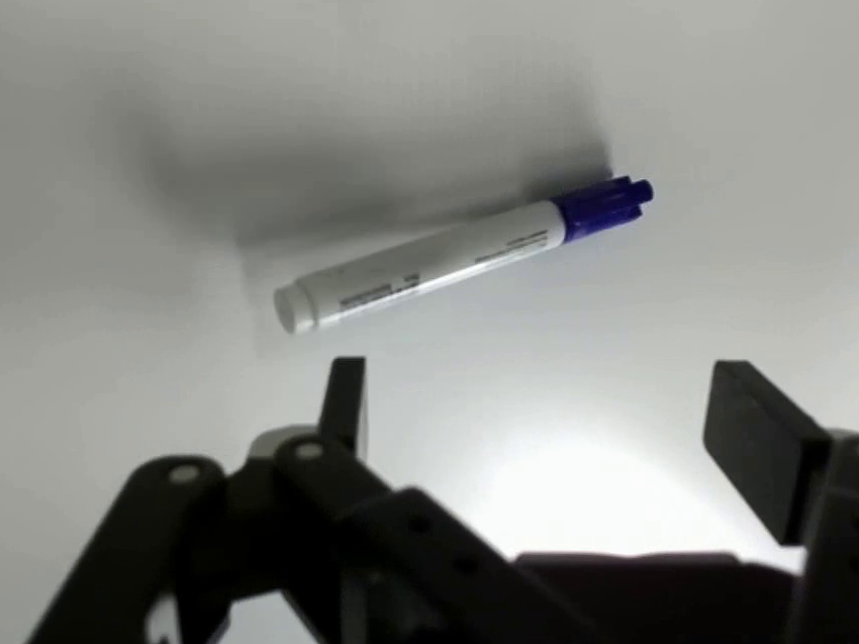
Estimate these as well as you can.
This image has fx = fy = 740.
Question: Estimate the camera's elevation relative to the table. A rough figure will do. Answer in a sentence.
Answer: The lens's height over the table is 17 centimetres.

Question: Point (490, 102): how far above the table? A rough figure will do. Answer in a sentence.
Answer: Relative to the table, the height of point (490, 102) is 0 centimetres.

